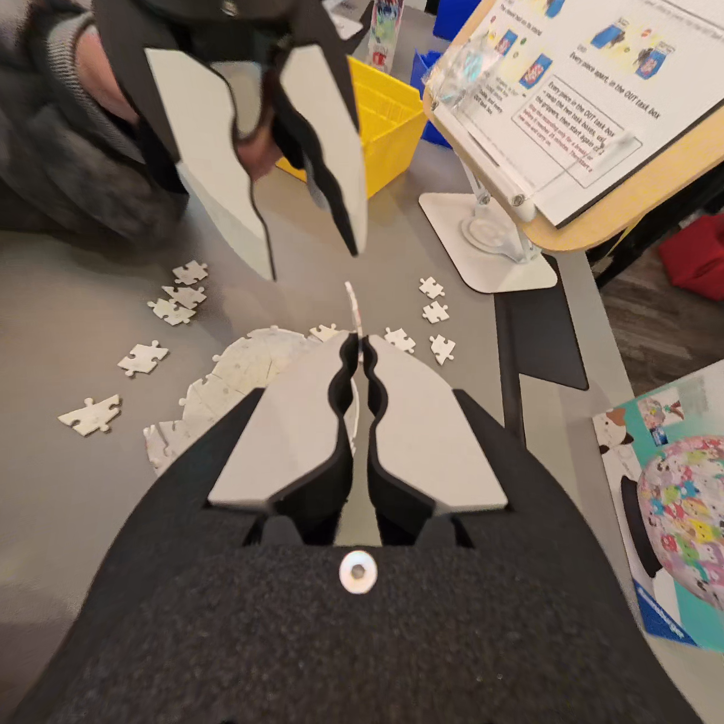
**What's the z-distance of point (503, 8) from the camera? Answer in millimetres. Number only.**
347

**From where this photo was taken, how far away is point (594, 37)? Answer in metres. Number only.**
0.282

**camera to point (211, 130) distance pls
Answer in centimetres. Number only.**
12.6

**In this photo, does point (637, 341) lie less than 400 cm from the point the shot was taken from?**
yes

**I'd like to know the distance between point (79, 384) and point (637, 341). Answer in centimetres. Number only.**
203.0

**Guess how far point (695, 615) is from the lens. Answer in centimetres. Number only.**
22.0

